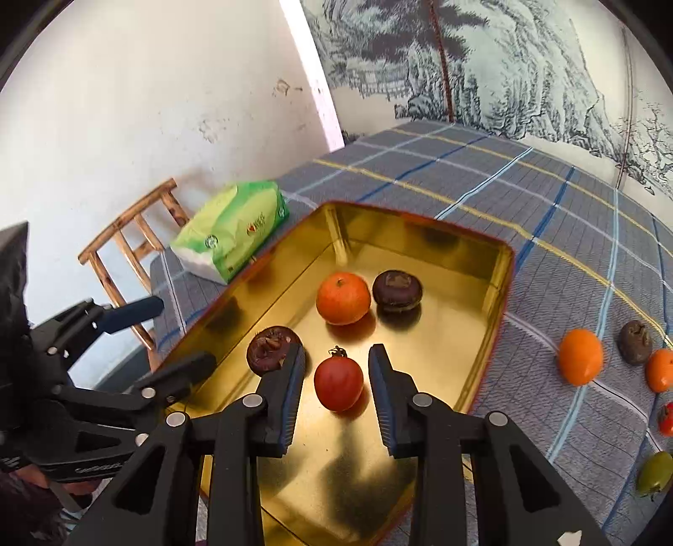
In this image, the depth of the red tomato at 339,383 is roughly 14.3 cm.
Pixel 281,254 is at a depth of 21.9 cm.
The image puts pixel 298,200 at a depth of 36.0 cm.
